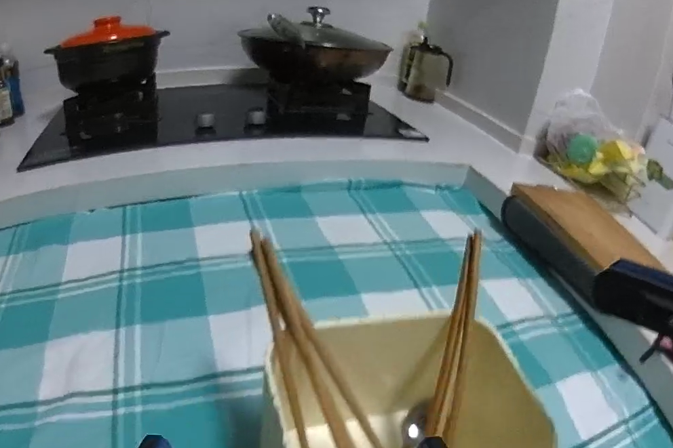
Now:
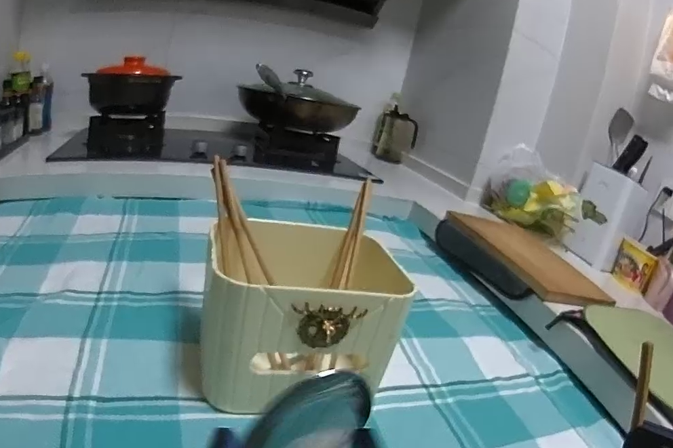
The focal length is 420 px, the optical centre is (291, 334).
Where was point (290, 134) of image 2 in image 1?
[312, 88]
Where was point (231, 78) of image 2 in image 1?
[230, 22]
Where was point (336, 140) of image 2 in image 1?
[366, 89]
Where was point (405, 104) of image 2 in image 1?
[434, 35]
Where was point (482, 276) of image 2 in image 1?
[562, 275]
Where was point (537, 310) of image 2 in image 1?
[629, 334]
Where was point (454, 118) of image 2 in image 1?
[498, 55]
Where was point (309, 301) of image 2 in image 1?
out of view
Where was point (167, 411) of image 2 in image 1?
out of view
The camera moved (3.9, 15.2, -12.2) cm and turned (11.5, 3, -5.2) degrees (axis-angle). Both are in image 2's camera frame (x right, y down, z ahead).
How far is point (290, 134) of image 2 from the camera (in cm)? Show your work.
Match in image 1: (312, 88)
Lens distortion: too large to triangulate
Depth by eye ≈ 95.6 cm
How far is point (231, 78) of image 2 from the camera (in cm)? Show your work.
Match in image 1: (230, 22)
Lens distortion: too large to triangulate
Depth by eye ≈ 109.5 cm
